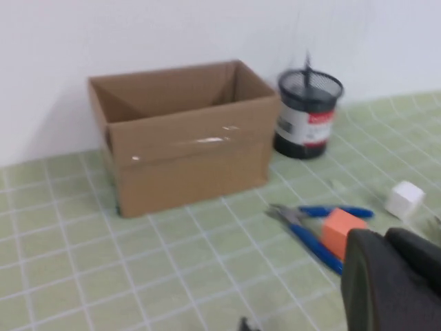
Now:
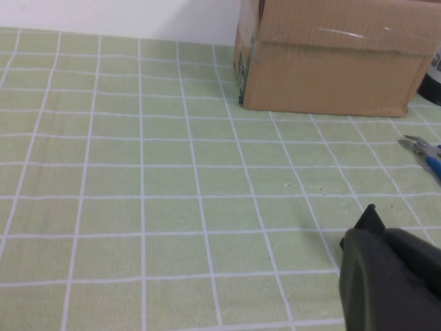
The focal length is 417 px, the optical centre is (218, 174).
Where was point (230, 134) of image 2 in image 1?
[114, 255]
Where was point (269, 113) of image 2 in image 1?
[148, 216]
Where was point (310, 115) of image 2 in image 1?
[186, 206]
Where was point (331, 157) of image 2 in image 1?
[211, 250]
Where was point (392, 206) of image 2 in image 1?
[269, 287]
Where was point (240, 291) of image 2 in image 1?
out of view
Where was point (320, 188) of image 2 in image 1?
[206, 289]
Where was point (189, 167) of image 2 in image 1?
[79, 311]
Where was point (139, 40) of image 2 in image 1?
[3, 169]
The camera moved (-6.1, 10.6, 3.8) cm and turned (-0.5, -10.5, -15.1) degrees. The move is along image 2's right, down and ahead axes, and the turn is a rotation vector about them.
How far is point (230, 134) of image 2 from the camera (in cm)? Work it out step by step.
Match in image 1: (114, 255)
Lens distortion: small
Without the rotation = (114, 255) rotated by (0.5, 10.5, 15.1) degrees = (175, 230)
Parallax in y = 230 - 134 = 96 px
Pixels from centre = 230 - 174 = 56 px
Depth = (focal length × move down - pixels from centre × move ahead) / parallax = (417 × 10.6 - 56 × 3.8) / 96 = (4420.2 - 212.8) / 96 = 4207.4 / 96 = 43.8 cm
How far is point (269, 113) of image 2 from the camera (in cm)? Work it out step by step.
Match in image 1: (148, 216)
Lens distortion: small
Without the rotation = (148, 216) rotated by (0.5, 10.5, 15.1) degrees = (216, 202)
Parallax in y = 202 - 113 = 89 px
Pixels from centre = 202 - 174 = 28 px
Depth = (focal length × move down - pixels from centre × move ahead) / parallax = (417 × 10.6 - 28 × 3.8) / 89 = (4420.2 - 106.4) / 89 = 4313.8 / 89 = 48.5 cm
